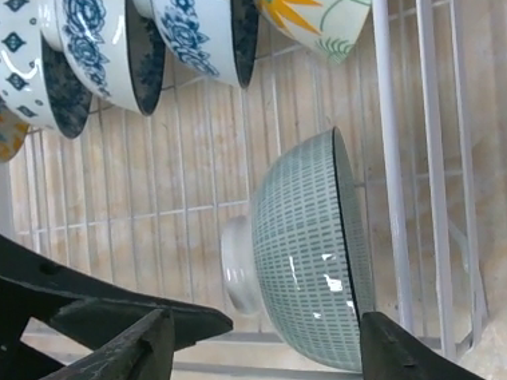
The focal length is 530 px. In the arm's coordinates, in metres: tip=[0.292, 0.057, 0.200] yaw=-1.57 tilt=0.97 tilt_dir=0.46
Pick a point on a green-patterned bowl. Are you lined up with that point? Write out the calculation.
Green-patterned bowl: pixel (300, 260)
Spot straight below the gripper: (353, 293)
Offset right in the image ≈ -0.024 m
Offset up in the image ≈ 0.011 m
Image right, in the arm's axes = (cos(yaw), sin(yaw)) = (cos(-1.57), sin(-1.57)) = (0.001, -1.000)
Image up, in the arm's axes = (-sin(yaw), cos(yaw)) = (1.000, 0.001)
Move = offset right · image right + offset up · image up = -0.024 · (0.001, -1.000) + 0.011 · (1.000, 0.001) = (0.011, 0.024) m
Target = tip + move = (0.292, 0.057) + (0.011, 0.024) = (0.303, 0.081) m
Length of the move = √(0.011² + 0.024²) = 0.026 m
Lined up (within 0.02 m)? 0.026 ≥ 0.02, so no
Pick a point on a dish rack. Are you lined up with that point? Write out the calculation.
Dish rack: pixel (127, 202)
Spot straight below the gripper: (353, 293)
Offset right in the image ≈ -0.271 m
Offset up in the image ≈ 0.042 m
Image right, in the arm's axes = (cos(yaw), sin(yaw)) = (cos(-1.57), sin(-1.57)) = (0.001, -1.000)
Image up, in the arm's axes = (-sin(yaw), cos(yaw)) = (1.000, 0.001)
Move = offset right · image right + offset up · image up = -0.271 · (0.001, -1.000) + 0.042 · (1.000, 0.001) = (0.042, 0.271) m
Target = tip + move = (0.292, 0.057) + (0.042, 0.271) = (0.334, 0.328) m
Length of the move = √(0.042² + 0.271²) = 0.274 m
Lined up (within 0.02 m)? 0.274 ≥ 0.02, so no
